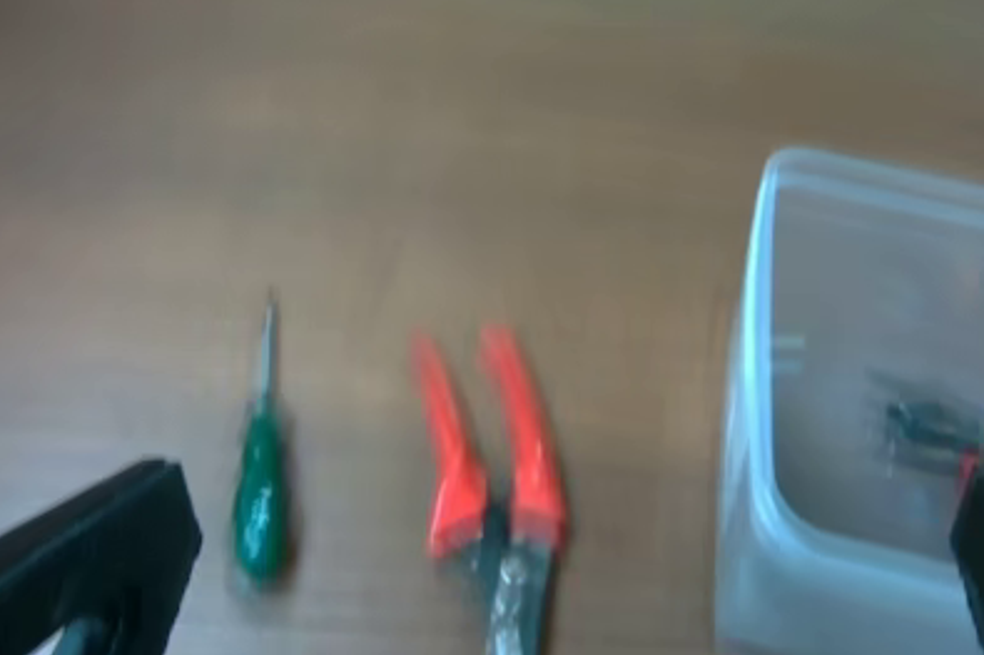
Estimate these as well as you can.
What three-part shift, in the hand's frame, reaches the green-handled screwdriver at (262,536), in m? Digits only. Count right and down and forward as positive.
-0.114, +0.160, +0.137
